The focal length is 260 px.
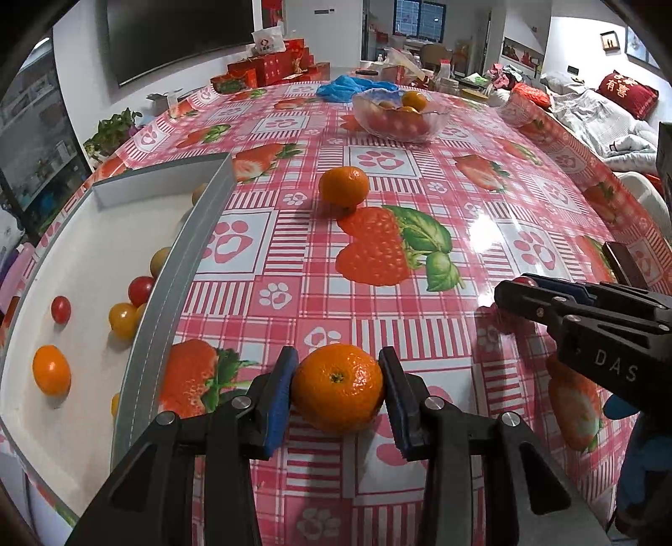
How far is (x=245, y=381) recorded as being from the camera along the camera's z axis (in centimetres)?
12.2

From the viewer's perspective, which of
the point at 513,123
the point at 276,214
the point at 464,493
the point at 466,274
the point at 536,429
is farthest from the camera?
the point at 513,123

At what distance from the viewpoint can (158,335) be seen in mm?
113

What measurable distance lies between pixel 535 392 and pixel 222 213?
264mm

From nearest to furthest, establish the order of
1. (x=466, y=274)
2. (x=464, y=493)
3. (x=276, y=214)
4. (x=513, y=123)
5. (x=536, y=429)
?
(x=464, y=493) < (x=536, y=429) < (x=466, y=274) < (x=276, y=214) < (x=513, y=123)

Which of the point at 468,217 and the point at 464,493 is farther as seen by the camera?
the point at 468,217

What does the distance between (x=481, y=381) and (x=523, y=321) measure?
0.056 m

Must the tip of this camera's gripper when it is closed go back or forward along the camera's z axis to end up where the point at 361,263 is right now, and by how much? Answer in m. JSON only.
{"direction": "forward", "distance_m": 0.035}

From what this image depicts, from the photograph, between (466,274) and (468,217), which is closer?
(466,274)

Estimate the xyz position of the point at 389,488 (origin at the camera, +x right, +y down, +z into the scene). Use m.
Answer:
(0.023, 0.092, 0.092)

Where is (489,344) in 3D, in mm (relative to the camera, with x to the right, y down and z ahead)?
(89, 34, 132)

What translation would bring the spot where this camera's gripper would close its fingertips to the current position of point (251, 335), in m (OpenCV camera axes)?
(-0.048, -0.008, 0.006)

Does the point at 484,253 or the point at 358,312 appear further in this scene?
the point at 484,253

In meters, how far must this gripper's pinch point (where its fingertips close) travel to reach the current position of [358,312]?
0.028

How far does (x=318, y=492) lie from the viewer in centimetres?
9.1

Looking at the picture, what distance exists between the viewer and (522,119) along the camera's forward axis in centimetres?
40.2

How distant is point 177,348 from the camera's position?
13.0 cm

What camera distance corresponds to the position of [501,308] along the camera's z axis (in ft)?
0.449

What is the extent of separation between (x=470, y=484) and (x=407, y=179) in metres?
0.238

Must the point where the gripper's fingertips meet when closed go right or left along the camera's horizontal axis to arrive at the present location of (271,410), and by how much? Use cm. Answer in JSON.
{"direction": "left", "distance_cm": 2.1}

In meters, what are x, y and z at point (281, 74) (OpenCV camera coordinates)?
(-0.530, -1.966, 1.754)

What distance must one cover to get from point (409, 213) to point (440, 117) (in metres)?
0.155

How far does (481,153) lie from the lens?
28.0 centimetres

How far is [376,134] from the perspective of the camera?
0.896 ft

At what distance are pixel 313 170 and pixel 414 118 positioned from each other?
0.130 m

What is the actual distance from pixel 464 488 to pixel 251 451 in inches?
2.28

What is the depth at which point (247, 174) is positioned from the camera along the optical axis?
233mm
